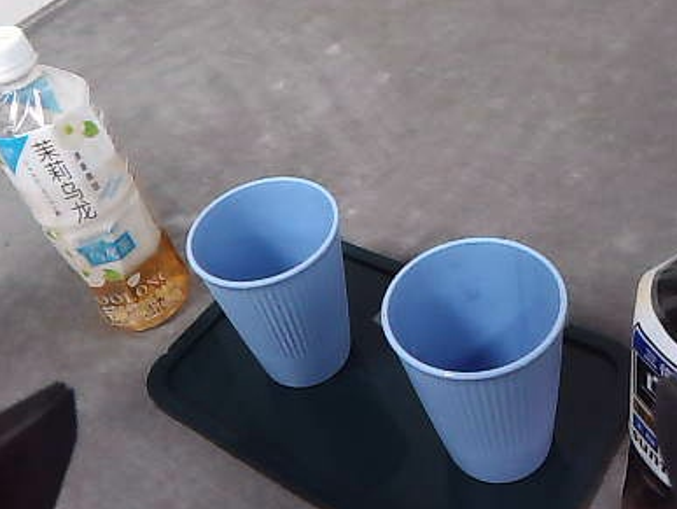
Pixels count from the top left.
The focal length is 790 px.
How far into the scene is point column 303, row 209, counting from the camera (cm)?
approximately 44.4 cm

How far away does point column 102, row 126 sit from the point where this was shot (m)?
approximately 0.446 m

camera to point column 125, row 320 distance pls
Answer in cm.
approximately 52.8 cm

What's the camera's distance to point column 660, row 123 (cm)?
approximately 56.9 cm

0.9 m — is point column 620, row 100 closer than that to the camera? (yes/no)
yes

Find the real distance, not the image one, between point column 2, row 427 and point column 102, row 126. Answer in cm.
approximately 36.4 cm

